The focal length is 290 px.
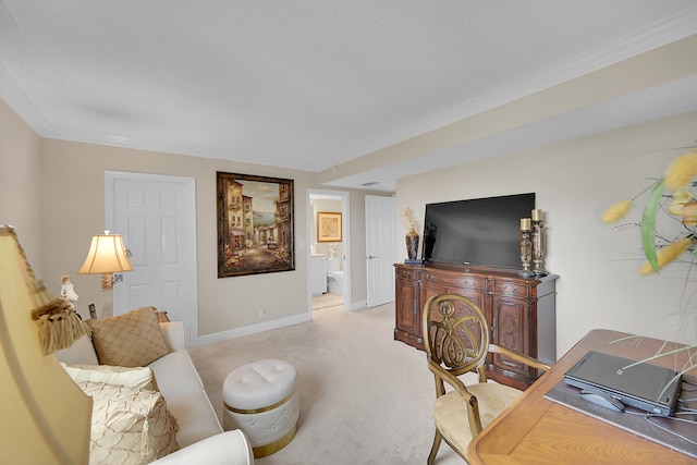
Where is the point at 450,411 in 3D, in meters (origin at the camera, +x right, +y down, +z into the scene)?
(0.53, 0.93, 1.50)

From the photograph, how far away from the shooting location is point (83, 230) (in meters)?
3.01

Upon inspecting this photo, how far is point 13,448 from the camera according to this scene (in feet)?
0.94

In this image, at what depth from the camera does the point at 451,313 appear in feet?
5.82

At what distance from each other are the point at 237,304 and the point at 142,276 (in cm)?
116

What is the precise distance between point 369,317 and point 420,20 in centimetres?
403

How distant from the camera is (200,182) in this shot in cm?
368

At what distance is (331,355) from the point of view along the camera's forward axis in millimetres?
3275

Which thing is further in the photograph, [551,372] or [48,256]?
[48,256]

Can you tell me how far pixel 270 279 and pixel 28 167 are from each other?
8.84 feet

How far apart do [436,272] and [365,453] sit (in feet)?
6.03

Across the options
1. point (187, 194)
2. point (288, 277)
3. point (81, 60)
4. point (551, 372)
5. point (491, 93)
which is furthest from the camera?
point (288, 277)

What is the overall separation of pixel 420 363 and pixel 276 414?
5.64ft

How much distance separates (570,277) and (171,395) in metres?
3.24

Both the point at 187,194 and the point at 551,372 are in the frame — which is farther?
the point at 187,194

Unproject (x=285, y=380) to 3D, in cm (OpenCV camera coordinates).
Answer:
(-43, 101, 197)

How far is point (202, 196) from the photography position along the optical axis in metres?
3.68

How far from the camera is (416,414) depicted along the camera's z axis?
87.4 inches

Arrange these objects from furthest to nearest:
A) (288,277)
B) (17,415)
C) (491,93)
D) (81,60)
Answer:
(288,277) > (491,93) > (81,60) > (17,415)

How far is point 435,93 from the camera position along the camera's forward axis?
7.45ft

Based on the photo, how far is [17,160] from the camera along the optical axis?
2.31 m

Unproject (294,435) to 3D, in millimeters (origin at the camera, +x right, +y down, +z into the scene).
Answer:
(-375, 1408, 2010)

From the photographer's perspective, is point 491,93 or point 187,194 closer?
point 491,93
